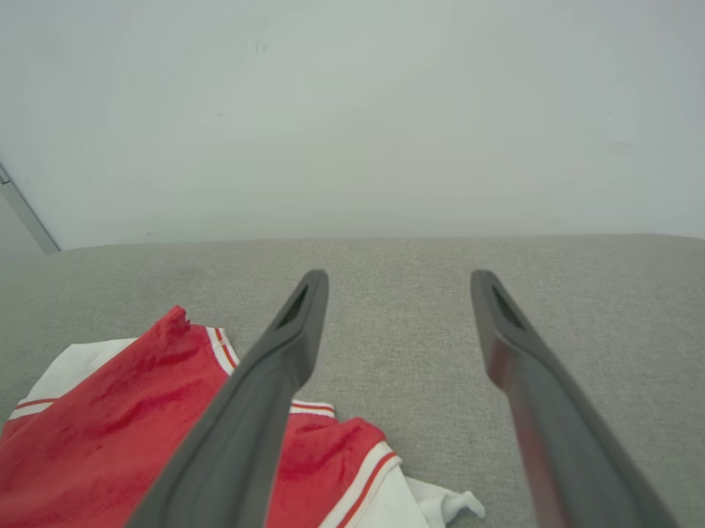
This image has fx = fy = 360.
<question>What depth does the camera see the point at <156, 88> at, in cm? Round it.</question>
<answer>63 centimeters.</answer>
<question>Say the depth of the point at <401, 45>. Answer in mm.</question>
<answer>508 millimeters.</answer>
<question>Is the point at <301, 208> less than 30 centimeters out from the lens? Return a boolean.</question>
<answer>False</answer>
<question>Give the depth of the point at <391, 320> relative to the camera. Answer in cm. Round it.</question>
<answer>35 centimeters.</answer>
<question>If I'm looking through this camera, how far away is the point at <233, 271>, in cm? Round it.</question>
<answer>48 centimeters.</answer>
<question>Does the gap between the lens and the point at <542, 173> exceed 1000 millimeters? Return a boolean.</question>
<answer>False</answer>
